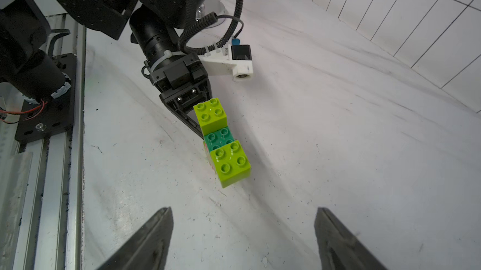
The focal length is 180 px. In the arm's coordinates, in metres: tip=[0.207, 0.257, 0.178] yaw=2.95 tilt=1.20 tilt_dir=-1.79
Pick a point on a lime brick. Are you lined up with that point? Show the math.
Lime brick: pixel (232, 164)
Going straight down, the gripper lands at: (236, 260)
Error right in the image ≈ -0.009 m
Error up in the image ≈ 0.058 m
Image right, in the arm's axes = (cos(yaw), sin(yaw)) = (cos(2.95), sin(2.95)) = (-0.982, 0.190)
Image up, in the arm's axes = (-sin(yaw), cos(yaw)) = (-0.190, -0.982)
Move = error right × image right + error up × image up = -0.009 × (-0.982, 0.190) + 0.058 × (-0.190, -0.982) = (-0.002, -0.059) m
New position = tip + move = (0.207, 0.257) + (-0.002, -0.059) = (0.205, 0.198) m
Distance to move = √((-0.002)² + (-0.059)²) = 0.059 m
Lined up (within 0.02 m)? 0.059 ≥ 0.02, so no
